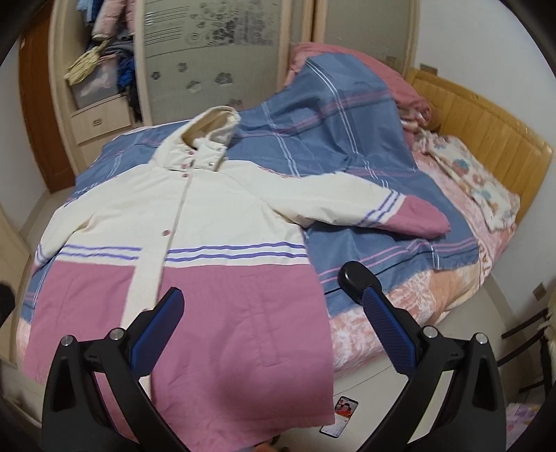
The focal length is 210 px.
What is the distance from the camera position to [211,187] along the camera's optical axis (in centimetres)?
48.4

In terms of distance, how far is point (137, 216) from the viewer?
40.4cm

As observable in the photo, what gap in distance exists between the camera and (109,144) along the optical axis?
768 mm

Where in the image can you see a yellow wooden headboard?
(487, 139)

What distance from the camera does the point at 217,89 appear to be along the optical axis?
99.3 centimetres

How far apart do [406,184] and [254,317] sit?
2.068 feet

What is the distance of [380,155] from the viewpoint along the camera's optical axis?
2.396ft

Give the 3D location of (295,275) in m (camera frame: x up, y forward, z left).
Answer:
(-0.076, 0.336, -0.032)

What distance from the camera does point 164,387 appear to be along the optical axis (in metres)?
0.201

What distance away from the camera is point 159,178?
1.602 feet

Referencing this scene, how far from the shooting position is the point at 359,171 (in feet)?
2.125

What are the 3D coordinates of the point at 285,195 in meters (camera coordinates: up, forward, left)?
(0.067, 0.446, -0.022)

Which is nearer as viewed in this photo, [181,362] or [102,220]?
[181,362]

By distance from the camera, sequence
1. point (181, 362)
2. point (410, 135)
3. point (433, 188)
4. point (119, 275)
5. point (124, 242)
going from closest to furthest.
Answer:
1. point (181, 362)
2. point (119, 275)
3. point (124, 242)
4. point (433, 188)
5. point (410, 135)

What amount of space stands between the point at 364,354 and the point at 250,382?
0.657 ft

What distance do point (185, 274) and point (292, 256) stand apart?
0.591 ft

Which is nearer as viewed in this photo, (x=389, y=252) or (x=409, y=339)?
(x=409, y=339)

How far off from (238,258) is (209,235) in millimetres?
77
